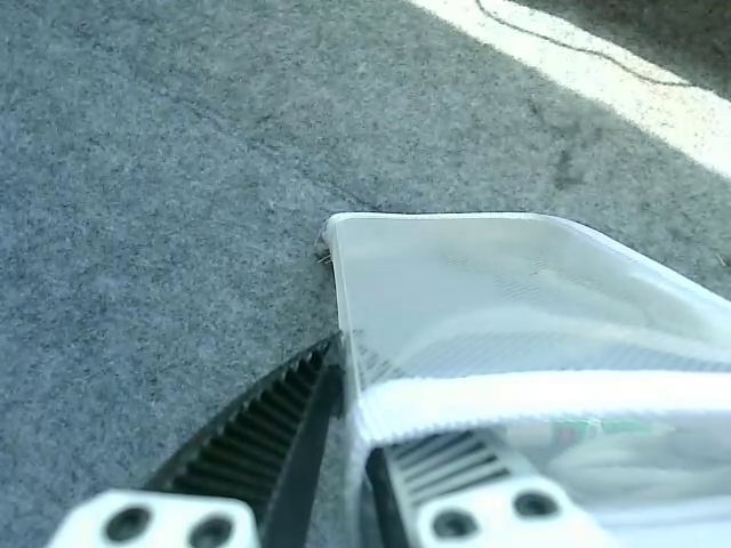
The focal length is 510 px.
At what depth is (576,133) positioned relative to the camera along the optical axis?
1.032 ft

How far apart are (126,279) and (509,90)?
0.829 feet

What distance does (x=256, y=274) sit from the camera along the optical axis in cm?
28.3

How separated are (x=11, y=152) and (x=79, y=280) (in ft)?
0.309

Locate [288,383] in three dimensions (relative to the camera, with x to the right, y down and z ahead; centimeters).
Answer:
(-1.7, 2.4, 11.3)

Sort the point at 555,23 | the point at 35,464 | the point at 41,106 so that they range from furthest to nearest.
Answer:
1. the point at 555,23
2. the point at 41,106
3. the point at 35,464

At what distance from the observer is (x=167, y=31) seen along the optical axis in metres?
0.332

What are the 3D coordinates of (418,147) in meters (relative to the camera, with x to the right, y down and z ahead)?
(0.032, -0.074, 0.309)

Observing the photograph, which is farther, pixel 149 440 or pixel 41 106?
pixel 41 106

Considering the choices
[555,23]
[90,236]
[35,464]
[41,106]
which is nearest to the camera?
[35,464]

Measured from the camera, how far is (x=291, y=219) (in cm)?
29.3

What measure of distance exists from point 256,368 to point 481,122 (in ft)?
0.642

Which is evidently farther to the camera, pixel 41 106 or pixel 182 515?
pixel 41 106

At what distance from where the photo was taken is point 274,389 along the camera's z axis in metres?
0.111

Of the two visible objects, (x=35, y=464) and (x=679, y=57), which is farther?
(x=679, y=57)

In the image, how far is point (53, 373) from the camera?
26.6 centimetres

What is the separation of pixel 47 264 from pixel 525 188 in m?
0.272

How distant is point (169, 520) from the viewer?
0.235 feet

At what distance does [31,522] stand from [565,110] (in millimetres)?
365

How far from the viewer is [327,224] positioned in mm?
287

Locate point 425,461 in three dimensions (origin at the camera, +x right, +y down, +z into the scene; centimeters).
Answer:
(1.0, 3.1, 8.6)

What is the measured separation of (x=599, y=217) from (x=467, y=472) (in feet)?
0.830

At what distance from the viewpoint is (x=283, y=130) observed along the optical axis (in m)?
0.311
